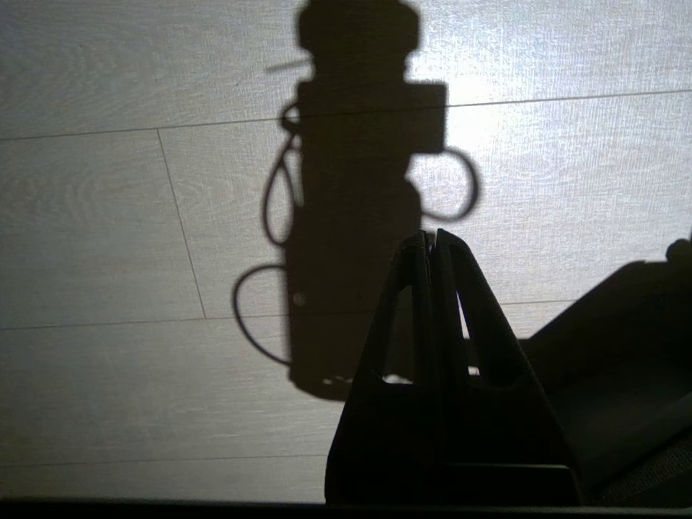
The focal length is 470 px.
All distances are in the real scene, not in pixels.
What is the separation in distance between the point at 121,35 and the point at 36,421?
0.47 metres

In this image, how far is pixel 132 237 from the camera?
0.48 metres

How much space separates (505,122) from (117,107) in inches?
13.35

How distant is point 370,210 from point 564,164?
0.18m

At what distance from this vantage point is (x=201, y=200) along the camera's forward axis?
17.98 inches

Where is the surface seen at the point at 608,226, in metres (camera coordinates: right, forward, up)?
(0.246, 0.421, 0.031)

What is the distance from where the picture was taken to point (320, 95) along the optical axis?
407mm

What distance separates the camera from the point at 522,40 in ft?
1.22

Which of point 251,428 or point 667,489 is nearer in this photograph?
point 667,489

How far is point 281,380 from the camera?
1.736 feet

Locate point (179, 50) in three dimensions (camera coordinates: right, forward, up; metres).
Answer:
(-0.137, 0.407, 0.174)

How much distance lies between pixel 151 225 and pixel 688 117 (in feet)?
1.63

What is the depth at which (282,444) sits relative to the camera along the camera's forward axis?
22.35 inches

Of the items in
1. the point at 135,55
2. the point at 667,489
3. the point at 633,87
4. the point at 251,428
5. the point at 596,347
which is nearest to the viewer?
the point at 667,489

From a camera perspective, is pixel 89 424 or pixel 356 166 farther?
pixel 89 424

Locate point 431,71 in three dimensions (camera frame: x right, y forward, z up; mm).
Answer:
(72, 389, 158)

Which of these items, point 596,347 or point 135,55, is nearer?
point 135,55

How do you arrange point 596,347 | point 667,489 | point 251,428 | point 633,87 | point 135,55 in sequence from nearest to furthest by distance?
point 667,489
point 633,87
point 135,55
point 596,347
point 251,428

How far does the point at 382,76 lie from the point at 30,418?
1.887 feet

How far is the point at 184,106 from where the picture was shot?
425mm

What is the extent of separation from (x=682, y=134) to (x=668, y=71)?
0.184ft

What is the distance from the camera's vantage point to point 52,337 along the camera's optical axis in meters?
0.54

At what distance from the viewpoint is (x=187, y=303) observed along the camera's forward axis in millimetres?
504
